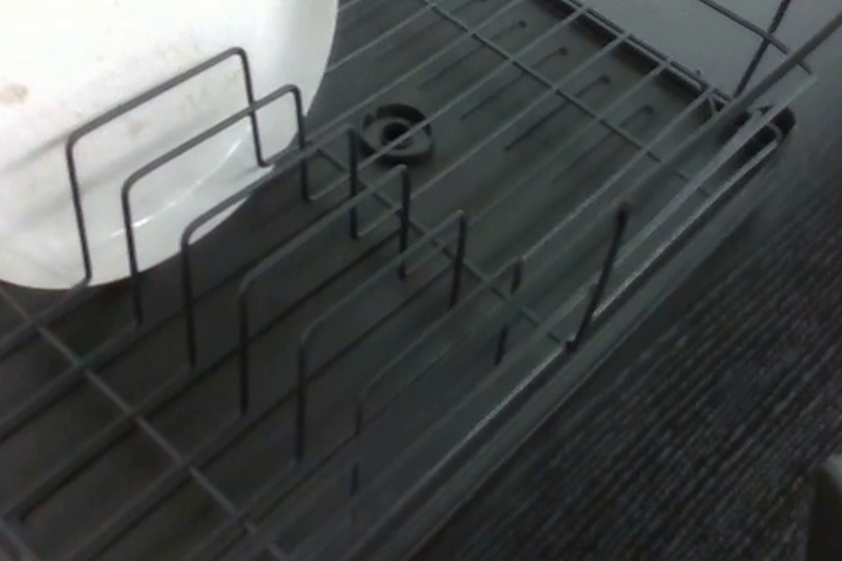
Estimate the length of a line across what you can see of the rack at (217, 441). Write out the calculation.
Physical size ≈ 21.6 cm
Opposite edges: (200, 65), (549, 414)
Size in the image = √((549 - 200)² + (414 - 65)²) = 494 px
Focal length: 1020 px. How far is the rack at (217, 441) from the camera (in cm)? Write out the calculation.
Depth = focal length · physical size / size in the image = 1020 · 21.6 / 494 = 44.6 cm
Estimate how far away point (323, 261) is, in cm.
49.0
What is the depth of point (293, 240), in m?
0.494
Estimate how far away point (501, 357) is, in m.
0.464
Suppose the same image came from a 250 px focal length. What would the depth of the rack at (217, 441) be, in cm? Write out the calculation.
Depth = focal length · physical size / size in the image = 250 · 21.6 / 494 = 10.9 cm
